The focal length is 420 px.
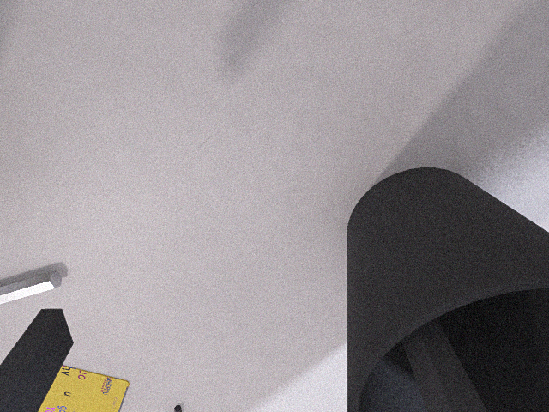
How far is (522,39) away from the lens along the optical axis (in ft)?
0.500

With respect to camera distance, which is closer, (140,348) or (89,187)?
(89,187)

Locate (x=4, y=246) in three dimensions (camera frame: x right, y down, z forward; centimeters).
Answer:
(-12.6, 1.9, 19.7)

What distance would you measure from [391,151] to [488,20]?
5.7 centimetres

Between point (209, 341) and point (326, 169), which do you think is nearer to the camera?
point (326, 169)

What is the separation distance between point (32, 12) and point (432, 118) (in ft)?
0.500

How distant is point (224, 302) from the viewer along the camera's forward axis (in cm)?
21.6

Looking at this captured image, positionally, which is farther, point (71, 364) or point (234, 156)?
point (71, 364)

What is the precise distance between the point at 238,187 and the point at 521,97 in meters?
0.118

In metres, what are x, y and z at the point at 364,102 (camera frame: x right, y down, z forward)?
(0.035, -0.040, 0.164)

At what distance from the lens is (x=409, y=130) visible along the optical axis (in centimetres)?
17.0

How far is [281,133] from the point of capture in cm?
17.0

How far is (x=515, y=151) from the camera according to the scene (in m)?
0.175

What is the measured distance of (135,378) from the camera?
0.245 meters

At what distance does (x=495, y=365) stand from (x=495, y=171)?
7.9 centimetres

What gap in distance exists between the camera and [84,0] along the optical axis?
0.145 meters

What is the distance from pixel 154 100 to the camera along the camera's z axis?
6.42 inches

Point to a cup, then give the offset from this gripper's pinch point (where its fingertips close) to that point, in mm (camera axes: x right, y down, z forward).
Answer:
(437, 269), offset (54, -17, -9)
